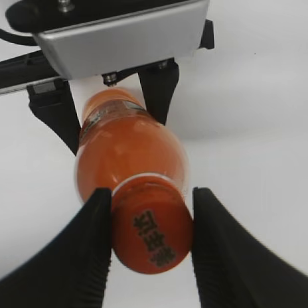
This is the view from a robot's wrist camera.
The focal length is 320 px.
1. Can you tell me the distance from the gripper's fingers to the bottle @ (x=128, y=146)? In mm, please.
About 34 mm.
2. Can you tell me the distance from the gripper's fingers to the orange cap @ (x=151, y=229)? In mm, please.
About 16 mm.
